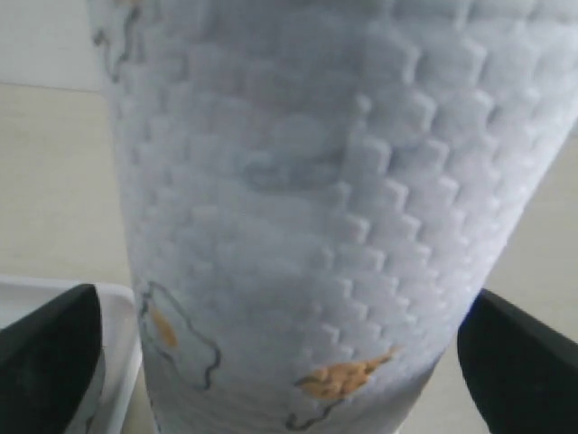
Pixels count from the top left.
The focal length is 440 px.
Measure the gap from the fingertips to the tray seen at (23, 294). Answer: approx. 23.1 cm
